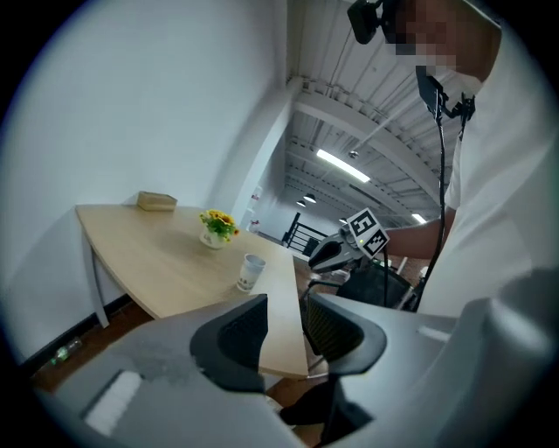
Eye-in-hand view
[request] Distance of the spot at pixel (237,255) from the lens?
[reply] It's 61.4 centimetres away.
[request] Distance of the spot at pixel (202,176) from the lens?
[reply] It's 100.7 centimetres away.
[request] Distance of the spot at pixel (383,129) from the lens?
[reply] It's 140.8 centimetres away.
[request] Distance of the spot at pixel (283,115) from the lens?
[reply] It's 136.5 centimetres away.
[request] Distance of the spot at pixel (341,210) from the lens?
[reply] It's 433.7 centimetres away.
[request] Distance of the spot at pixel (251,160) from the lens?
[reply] It's 134.5 centimetres away.
